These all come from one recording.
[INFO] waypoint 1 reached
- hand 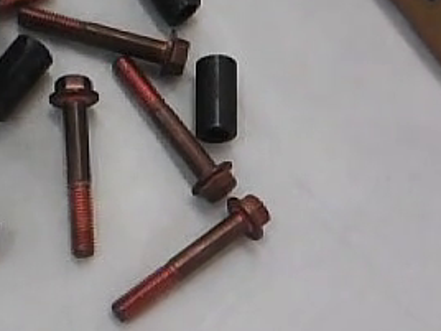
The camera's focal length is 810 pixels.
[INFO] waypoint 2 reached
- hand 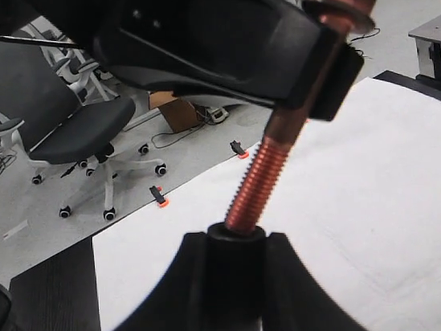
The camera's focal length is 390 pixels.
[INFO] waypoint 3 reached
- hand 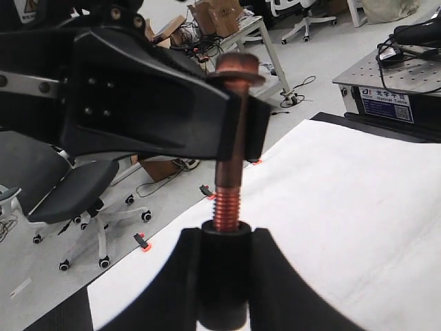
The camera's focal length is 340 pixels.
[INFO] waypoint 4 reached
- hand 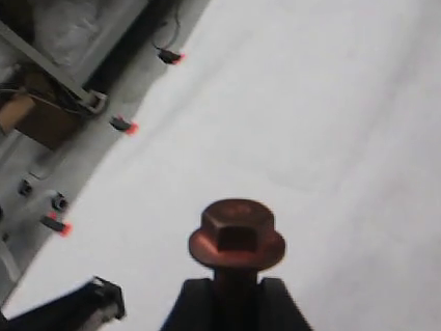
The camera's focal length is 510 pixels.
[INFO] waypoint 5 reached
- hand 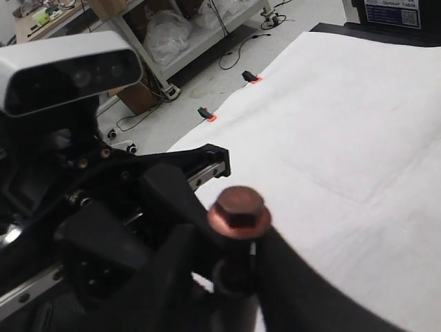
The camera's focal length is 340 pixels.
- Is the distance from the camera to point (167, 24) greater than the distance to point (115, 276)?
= yes
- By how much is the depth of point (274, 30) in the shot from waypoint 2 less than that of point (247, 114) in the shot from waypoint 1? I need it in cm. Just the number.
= 26
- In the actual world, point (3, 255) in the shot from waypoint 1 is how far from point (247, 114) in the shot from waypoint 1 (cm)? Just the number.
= 12
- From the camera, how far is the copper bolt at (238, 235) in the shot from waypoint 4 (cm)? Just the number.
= 10
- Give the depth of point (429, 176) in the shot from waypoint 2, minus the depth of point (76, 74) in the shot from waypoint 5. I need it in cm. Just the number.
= 34
